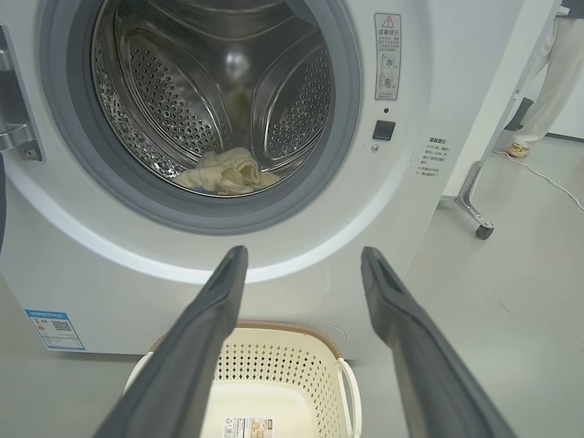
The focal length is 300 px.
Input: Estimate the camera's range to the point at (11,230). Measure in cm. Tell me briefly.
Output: Depth: 36.8 cm.
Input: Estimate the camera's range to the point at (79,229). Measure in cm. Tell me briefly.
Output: Depth: 38.3 cm.
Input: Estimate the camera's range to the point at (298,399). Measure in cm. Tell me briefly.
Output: Depth: 52.3 cm.
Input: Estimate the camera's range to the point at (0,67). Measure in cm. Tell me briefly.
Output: Depth: 27.0 cm.
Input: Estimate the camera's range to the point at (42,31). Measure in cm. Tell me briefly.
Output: Depth: 26.1 cm.
